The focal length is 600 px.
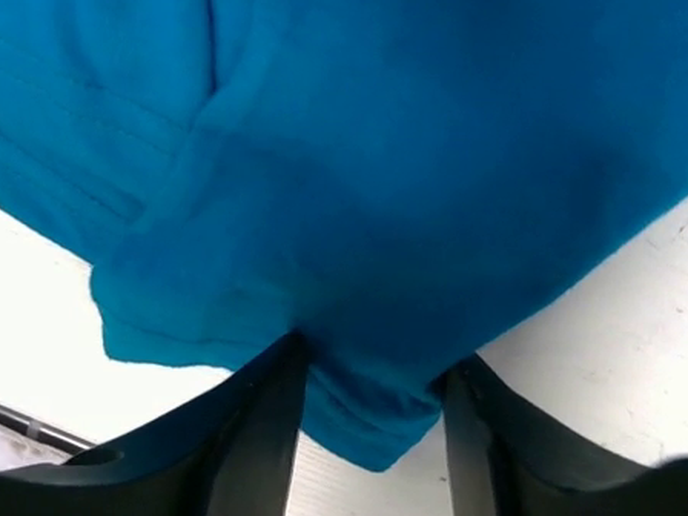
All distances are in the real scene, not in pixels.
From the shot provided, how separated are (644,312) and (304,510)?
0.472 ft

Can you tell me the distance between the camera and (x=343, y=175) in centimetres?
11.3

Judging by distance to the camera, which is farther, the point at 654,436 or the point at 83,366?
the point at 83,366

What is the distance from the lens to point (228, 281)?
0.127 metres

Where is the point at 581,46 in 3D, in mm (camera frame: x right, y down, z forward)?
(36, -32, 90)

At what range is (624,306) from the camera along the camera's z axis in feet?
0.405

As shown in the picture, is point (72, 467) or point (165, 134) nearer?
point (72, 467)

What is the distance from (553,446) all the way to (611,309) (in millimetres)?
58

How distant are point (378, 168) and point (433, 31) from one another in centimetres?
2.6

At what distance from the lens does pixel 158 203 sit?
12.6 cm

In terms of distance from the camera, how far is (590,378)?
13.9 centimetres

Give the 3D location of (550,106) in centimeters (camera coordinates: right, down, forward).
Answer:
(3.4, -2.5, 9.6)

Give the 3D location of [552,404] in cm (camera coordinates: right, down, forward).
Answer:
(5.3, 3.7, 14.7)

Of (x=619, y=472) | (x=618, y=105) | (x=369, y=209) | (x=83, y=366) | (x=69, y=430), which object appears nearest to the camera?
(x=619, y=472)

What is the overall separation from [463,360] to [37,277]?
0.390ft

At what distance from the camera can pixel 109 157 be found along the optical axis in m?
0.125

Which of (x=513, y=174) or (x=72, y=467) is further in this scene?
(x=513, y=174)

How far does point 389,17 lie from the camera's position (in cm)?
9.5

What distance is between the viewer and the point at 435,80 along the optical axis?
0.099m

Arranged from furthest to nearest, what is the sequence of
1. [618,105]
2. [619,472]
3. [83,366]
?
[83,366]
[618,105]
[619,472]

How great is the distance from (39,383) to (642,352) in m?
0.186

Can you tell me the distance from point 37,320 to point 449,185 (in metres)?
0.136

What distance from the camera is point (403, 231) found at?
0.115 metres
